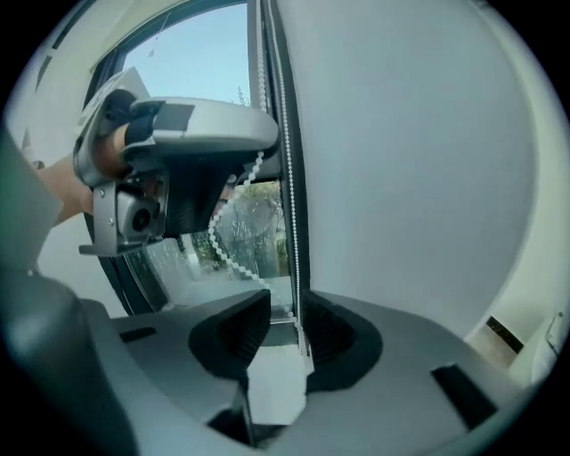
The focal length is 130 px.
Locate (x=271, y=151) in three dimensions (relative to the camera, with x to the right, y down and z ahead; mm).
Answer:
(-12, -60, 100)

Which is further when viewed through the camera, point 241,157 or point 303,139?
point 303,139

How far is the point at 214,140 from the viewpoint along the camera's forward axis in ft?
0.257

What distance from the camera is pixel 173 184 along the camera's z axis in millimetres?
95

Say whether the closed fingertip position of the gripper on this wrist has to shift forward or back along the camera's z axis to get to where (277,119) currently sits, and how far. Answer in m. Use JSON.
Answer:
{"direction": "forward", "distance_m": 0.092}

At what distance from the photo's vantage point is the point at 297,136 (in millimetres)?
193

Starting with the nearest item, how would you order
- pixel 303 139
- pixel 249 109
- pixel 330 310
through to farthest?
pixel 330 310
pixel 249 109
pixel 303 139

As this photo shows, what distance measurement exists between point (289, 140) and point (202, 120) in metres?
0.152

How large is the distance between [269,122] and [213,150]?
49mm

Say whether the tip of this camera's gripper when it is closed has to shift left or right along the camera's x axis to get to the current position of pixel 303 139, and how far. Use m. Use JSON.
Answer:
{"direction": "right", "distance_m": 0.035}

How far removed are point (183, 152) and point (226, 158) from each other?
33 mm

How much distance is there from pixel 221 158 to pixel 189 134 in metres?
0.029

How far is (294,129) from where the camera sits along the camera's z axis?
18.9cm

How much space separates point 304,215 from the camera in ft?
0.759

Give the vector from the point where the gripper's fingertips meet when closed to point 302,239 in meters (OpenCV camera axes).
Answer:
(0.038, -0.029, 0.137)

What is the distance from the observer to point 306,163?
0.206 meters

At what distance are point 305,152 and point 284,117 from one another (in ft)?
0.227

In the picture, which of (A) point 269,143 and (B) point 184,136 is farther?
(A) point 269,143

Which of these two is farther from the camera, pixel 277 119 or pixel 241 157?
pixel 277 119

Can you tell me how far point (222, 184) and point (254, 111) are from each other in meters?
0.066

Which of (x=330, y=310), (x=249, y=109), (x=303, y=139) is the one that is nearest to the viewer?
(x=330, y=310)

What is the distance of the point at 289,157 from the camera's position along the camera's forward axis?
20.2 cm

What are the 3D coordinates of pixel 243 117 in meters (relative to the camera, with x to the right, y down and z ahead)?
(-0.031, -0.081, 0.082)

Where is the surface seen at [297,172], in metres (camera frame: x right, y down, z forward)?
(0.020, -0.087, 0.210)

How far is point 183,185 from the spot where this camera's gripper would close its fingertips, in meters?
0.121

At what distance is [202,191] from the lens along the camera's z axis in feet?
0.350

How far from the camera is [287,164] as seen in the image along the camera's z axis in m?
0.208
